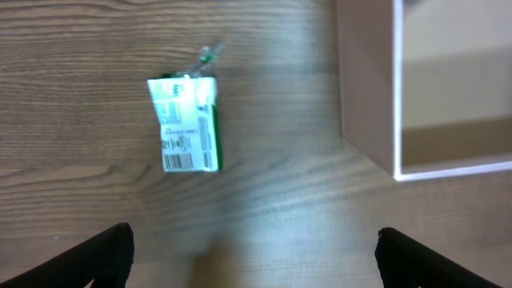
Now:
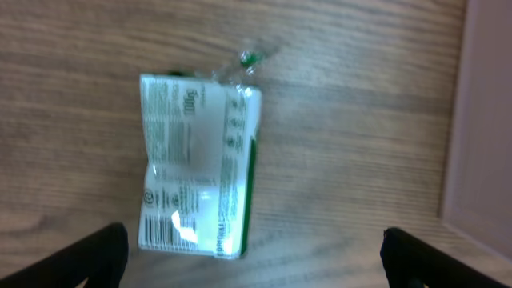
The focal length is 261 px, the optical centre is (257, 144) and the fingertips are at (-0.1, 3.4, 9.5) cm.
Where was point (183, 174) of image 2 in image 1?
[179, 129]
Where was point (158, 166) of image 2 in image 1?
[165, 127]
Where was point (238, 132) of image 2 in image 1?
[204, 102]
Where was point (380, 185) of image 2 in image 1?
[301, 122]
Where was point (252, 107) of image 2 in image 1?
[210, 88]
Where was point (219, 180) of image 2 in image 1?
[199, 130]
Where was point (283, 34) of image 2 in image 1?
[225, 39]
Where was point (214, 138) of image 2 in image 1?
[191, 108]
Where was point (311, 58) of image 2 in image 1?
[244, 50]
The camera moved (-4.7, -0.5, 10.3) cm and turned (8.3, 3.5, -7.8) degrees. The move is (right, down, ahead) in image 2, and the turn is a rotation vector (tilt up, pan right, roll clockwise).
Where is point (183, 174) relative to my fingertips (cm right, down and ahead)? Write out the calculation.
In image 1: (179, 129)
Lens distortion: small
Corrected for the turn = (179, 129) rotated by (-8.3, -3.5, 7.8) degrees = (162, 155)
Shift in x = 162 − 183 = -21 px
Pixels from centre = 162 − 257 = -95 px
Depth = (focal length × move right − pixels from centre × move ahead) / shift = (261 × (-4.7) − (-95) × 10.3) / (-21) = (-1226.7 − (-978.5)) / (-21) = -248.2 / (-21) = 11.8 cm
Right of the camera = (x − centre x) × depth / focal length = (183 − 257) × 11.8 / 261 = -3.3 cm
Down from the camera = (y − centre y) × depth / focal length = (174 − 144) × 11.8 / 261 = 1.4 cm
Offset = (right, down, depth) − fingertips = (-3.3, 1.4, 11.8) − (-0.1, 3.4, 9.5) = (-3.2, -2.0, 2.3) cm
Is that point where the fingertips would close? no
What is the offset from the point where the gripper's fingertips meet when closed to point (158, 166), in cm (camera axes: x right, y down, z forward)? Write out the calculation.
In image 1: (165, 127)
Lens distortion: small, but the point shifts too little to triangulate reliably
Estimated depth ≈ 12.0 cm
Right of the camera = (x − centre x) × depth / focal length = (158 − 257) × 12.0 / 261 = -4.6 cm
Down from the camera = (y − centre y) × depth / focal length = (166 − 144) × 12.0 / 261 = 1.0 cm
Offset = (right, down, depth) − fingertips = (-4.6, 1.0, 12.0) − (-0.1, 3.4, 9.5) = (-4.5, -2.4, 2.5) cm
Is that point where the fingertips would close? no
